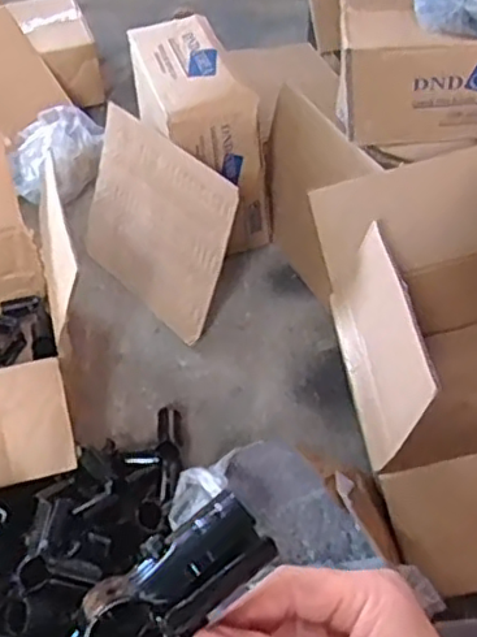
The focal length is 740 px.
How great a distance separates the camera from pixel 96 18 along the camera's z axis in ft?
6.674

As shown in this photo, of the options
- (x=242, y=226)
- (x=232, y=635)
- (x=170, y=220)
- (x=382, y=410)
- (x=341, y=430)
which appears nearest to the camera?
(x=232, y=635)

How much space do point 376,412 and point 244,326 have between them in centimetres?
38.4

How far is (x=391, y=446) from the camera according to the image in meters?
0.759

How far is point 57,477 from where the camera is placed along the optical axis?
0.892 meters

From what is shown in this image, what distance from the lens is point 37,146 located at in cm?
127.4

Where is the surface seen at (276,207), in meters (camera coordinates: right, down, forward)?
(0.061, -0.180, 1.181)

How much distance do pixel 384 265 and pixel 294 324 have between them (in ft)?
1.016

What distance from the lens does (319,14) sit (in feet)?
3.793

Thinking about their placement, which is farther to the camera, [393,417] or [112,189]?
[112,189]

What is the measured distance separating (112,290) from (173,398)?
0.251 metres

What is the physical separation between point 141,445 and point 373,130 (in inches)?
20.00

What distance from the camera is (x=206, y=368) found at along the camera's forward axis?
105.3 centimetres

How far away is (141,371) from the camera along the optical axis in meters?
1.069

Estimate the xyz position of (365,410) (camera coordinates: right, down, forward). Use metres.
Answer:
(0.142, 0.101, 0.831)

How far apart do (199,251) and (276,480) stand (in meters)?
0.331

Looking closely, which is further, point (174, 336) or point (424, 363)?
point (174, 336)

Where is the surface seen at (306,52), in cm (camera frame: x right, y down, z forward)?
(12.7, -50.2, 134.9)

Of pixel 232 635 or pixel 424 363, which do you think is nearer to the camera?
pixel 232 635

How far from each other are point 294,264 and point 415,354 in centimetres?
47.1

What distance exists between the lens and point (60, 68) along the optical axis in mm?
1480

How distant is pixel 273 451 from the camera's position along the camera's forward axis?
33.39 inches

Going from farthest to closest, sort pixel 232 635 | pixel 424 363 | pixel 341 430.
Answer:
pixel 341 430 > pixel 424 363 > pixel 232 635
